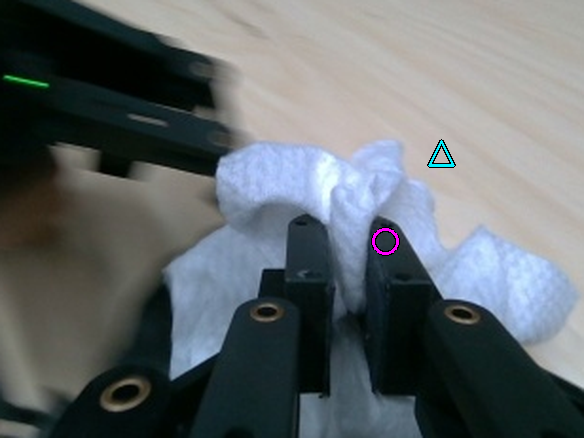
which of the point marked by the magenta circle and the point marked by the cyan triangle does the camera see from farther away That's the point marked by the cyan triangle.
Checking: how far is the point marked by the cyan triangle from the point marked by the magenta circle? It comes to 0.133 metres.
